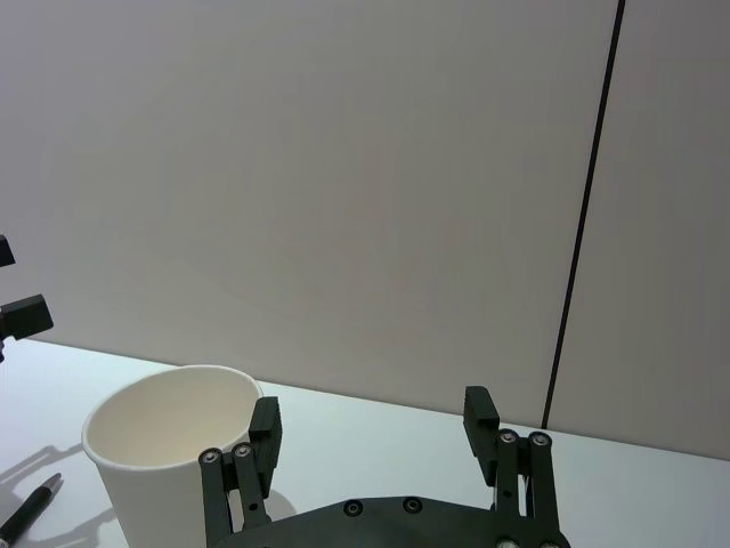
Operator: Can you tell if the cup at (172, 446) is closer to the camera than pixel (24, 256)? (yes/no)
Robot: yes
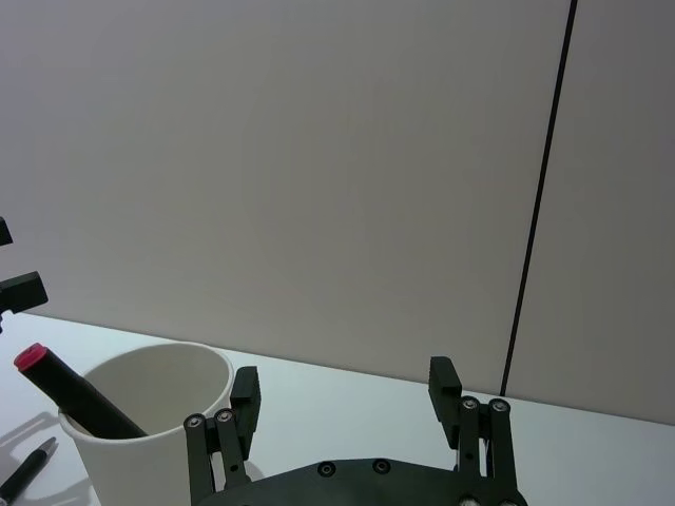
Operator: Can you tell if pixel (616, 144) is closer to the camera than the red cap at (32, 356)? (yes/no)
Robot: no
